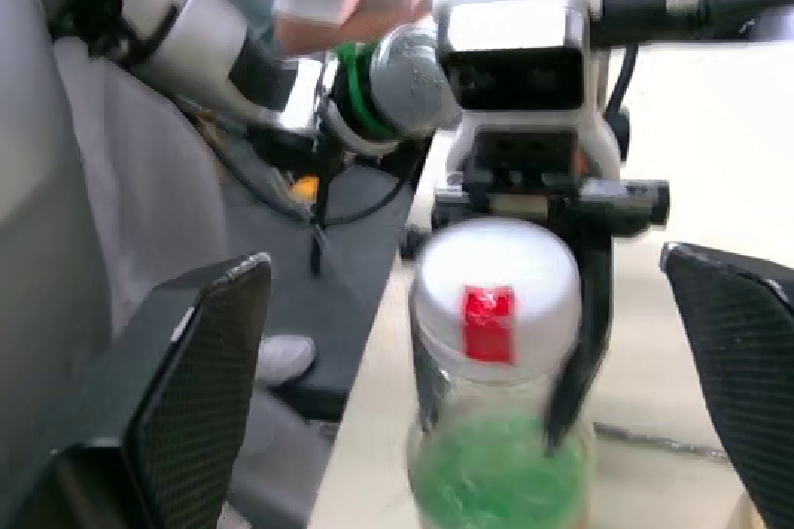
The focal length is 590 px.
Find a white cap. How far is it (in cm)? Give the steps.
Position in the image: (498, 279)
Endpoints: (413, 300), (580, 300)
Span in the image = 580 - 413 = 167 px
Actual span ~ 3.7 cm
Depth = focal length * actual span / span in the image = 590 * 3.7 / 167 = 13.1 cm
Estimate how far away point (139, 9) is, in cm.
30.0
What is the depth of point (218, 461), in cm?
7.3
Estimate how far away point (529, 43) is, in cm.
15.7
